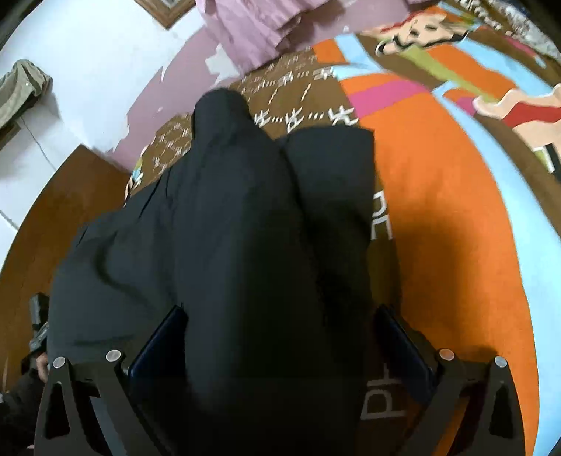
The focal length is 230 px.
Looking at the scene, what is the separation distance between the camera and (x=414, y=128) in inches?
5.06

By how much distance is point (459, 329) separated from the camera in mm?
78

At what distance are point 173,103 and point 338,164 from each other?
106.5cm

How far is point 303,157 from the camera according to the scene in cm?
14.5

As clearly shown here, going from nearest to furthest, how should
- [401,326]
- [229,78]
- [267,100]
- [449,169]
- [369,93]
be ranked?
1. [401,326]
2. [449,169]
3. [369,93]
4. [267,100]
5. [229,78]

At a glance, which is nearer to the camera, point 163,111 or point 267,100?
point 267,100

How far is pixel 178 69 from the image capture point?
0.73 m

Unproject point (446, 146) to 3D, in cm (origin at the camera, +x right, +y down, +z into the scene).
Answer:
(10.9, -5.6, 11.2)

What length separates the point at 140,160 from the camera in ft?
2.69

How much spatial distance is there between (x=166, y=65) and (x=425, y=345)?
1.14 meters

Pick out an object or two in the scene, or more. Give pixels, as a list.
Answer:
- brown headboard [44, 225]

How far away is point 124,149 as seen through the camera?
103.5 cm

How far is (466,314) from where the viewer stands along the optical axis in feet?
0.26

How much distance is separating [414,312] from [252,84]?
749 mm

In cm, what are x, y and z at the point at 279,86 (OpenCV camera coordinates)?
(-0.1, -20.8, 28.5)

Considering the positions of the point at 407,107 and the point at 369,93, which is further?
the point at 369,93

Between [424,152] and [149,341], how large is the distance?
0.18m

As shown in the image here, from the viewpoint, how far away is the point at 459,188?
101mm
